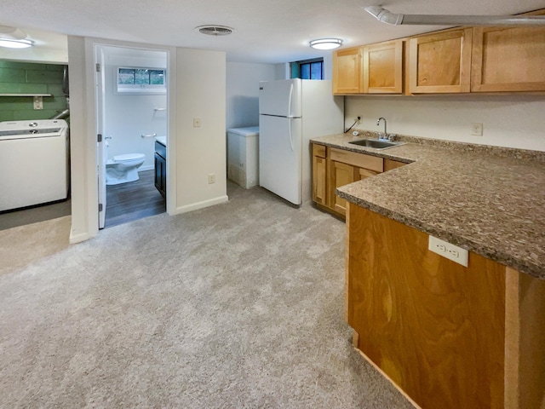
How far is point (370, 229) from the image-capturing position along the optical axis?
152 cm

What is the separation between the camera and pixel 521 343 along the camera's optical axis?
1058 millimetres

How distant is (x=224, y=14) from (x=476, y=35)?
6.04 feet

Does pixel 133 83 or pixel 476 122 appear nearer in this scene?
pixel 476 122

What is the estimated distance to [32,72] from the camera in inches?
173

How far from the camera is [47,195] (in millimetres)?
4160

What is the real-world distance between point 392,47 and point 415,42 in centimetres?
23

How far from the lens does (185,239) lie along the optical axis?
3.21 m

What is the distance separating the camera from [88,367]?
1.66m

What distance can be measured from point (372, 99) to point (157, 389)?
11.5ft

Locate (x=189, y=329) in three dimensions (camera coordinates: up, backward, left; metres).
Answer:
(-0.76, -1.96, 0.50)

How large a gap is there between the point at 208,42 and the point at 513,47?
2549 mm

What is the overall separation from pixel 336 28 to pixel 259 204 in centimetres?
226

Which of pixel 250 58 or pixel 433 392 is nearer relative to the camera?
pixel 433 392

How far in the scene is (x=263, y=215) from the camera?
386 cm

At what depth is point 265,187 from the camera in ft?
15.1

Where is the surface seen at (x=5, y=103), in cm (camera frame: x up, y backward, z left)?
(133, -426, 353)

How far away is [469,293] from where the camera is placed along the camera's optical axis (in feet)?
3.81

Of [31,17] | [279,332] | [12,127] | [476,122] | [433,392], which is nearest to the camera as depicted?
[433,392]

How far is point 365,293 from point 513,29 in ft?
6.85

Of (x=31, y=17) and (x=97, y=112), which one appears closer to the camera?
(x=31, y=17)

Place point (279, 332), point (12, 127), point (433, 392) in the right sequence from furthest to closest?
point (12, 127) → point (279, 332) → point (433, 392)

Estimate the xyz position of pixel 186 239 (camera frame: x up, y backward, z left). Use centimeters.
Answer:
(-35, -321, 85)
